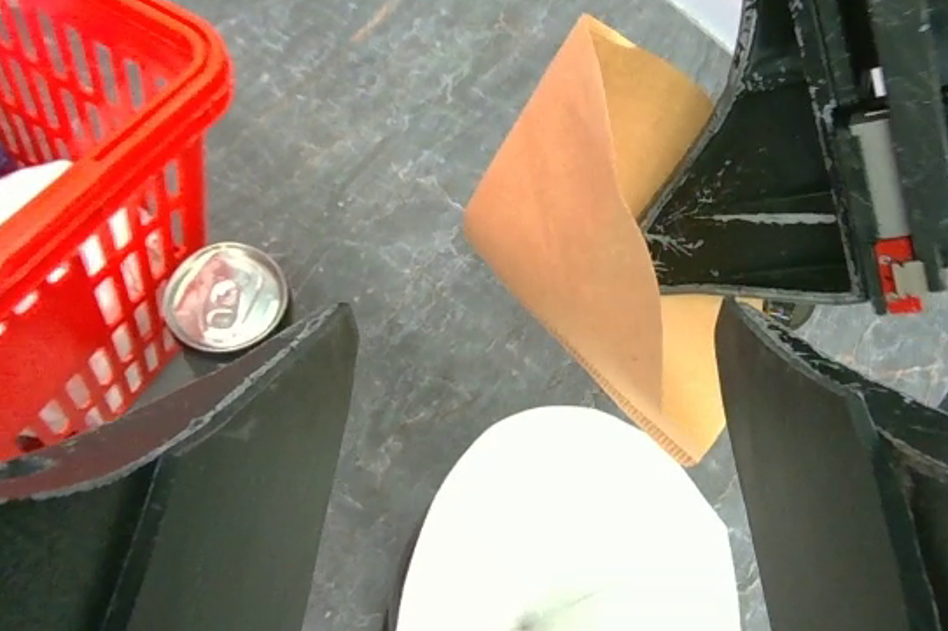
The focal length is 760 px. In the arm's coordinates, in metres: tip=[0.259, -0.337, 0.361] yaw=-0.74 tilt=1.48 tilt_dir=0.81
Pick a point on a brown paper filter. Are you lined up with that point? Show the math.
Brown paper filter: pixel (613, 119)
Where the gripper would land if it went straight down: (467, 482)
Error right in the picture ≈ 0.027 m
Error up in the picture ≈ 0.079 m
Picture right, in the arm's axes = (cos(yaw), sin(yaw)) = (cos(-0.74), sin(-0.74)) = (0.738, -0.674)
Picture up, in the arm's axes = (-sin(yaw), cos(yaw)) = (0.674, 0.738)
Move = error right × picture right + error up × picture up = 0.027 × (0.738, -0.674) + 0.079 × (0.674, 0.738) = (0.073, 0.040) m
New position = tip + move = (0.259, -0.337) + (0.073, 0.040) = (0.332, -0.297) m
Length of the move = √(0.073² + 0.040²) = 0.083 m
Lined up (within 0.02 m)? 0.083 ≥ 0.02, so no
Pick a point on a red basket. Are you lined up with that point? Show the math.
Red basket: pixel (11, 360)
Where the gripper would land if it went straight down: (467, 482)
Error right in the picture ≈ -0.174 m
Error up in the picture ≈ 0.052 m
Picture right, in the arm's axes = (cos(yaw), sin(yaw)) = (cos(-0.74), sin(-0.74)) = (0.738, -0.674)
Picture up, in the arm's axes = (-sin(yaw), cos(yaw)) = (0.674, 0.738)
Move = error right × picture right + error up × picture up = -0.174 × (0.738, -0.674) + 0.052 × (0.674, 0.738) = (-0.093, 0.156) m
New position = tip + move = (0.259, -0.337) + (-0.093, 0.156) = (0.166, -0.181) m
Length of the move = √((-0.093)² + 0.156²) = 0.182 m
Lined up (within 0.02 m)? 0.182 ≥ 0.02, so no
